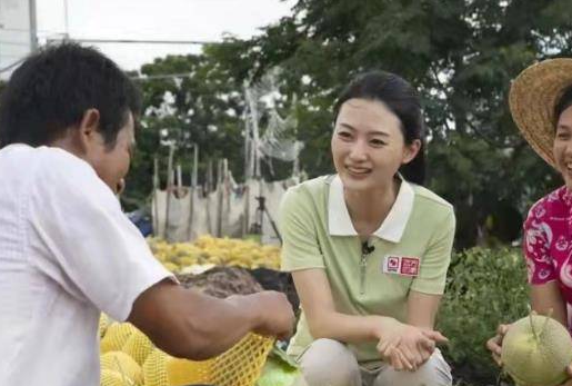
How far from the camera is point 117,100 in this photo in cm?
225

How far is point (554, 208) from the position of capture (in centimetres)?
335

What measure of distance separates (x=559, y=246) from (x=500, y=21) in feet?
20.5

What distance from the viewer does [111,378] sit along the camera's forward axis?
3.71 meters

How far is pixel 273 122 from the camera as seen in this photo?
3239 cm

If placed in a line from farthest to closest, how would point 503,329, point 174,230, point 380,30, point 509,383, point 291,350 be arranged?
point 174,230 → point 380,30 → point 509,383 → point 291,350 → point 503,329

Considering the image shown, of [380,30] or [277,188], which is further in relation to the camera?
[277,188]

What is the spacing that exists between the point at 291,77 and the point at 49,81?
8.23 meters

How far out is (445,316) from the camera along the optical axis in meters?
6.47

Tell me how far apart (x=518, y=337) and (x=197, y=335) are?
113 centimetres

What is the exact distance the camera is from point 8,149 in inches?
82.3

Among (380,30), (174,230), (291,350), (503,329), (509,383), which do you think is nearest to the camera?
(503,329)

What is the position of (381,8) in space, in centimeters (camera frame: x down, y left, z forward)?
(-175, -91, 949)

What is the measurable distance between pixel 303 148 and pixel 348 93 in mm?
6903

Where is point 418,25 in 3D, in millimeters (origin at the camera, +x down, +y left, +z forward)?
(-1523, -1201, 9068)

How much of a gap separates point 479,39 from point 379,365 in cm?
630

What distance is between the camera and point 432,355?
133 inches

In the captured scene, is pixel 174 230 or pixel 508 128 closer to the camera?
pixel 508 128

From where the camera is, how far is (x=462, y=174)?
8888mm

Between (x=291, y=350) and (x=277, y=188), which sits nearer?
(x=291, y=350)

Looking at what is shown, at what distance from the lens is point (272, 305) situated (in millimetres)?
2399

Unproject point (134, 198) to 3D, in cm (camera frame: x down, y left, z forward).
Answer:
(18, 487, 3233)

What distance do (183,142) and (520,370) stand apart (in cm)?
3677
